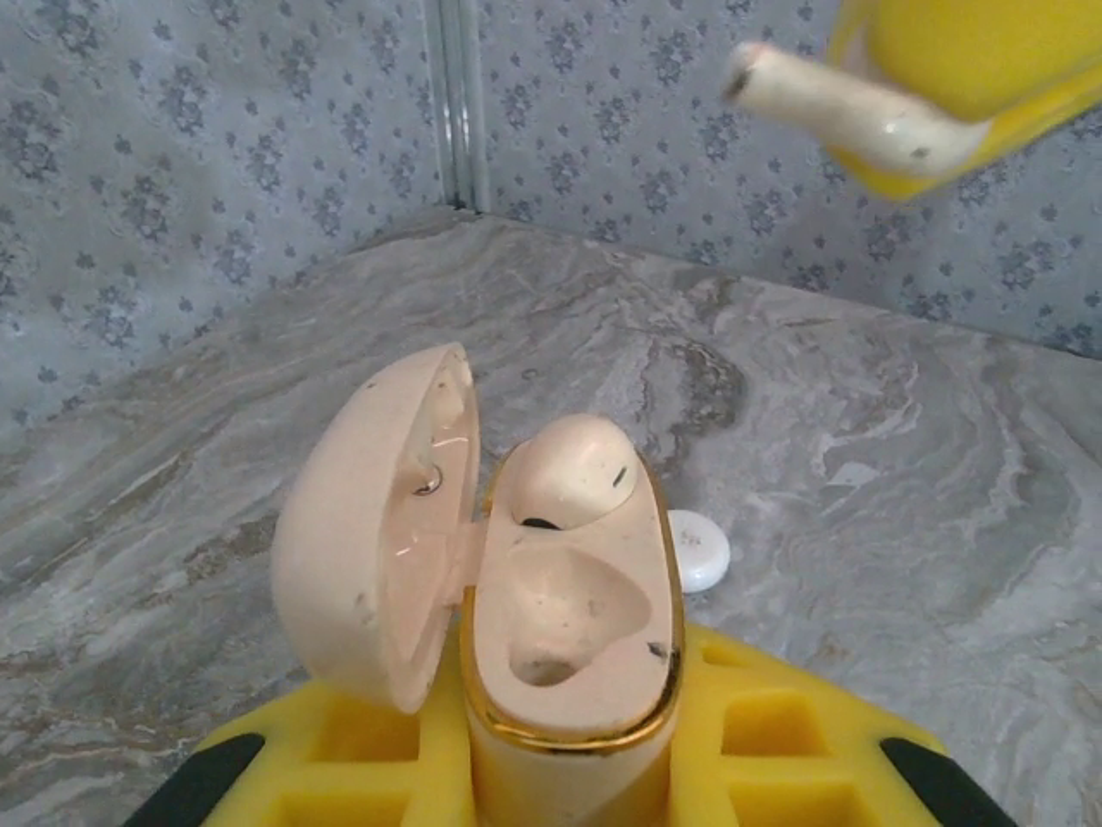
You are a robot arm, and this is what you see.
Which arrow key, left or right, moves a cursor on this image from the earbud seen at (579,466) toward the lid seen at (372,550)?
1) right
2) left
2)

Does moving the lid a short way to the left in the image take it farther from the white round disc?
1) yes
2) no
1)

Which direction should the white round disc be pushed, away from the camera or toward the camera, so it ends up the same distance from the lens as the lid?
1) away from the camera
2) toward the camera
2)

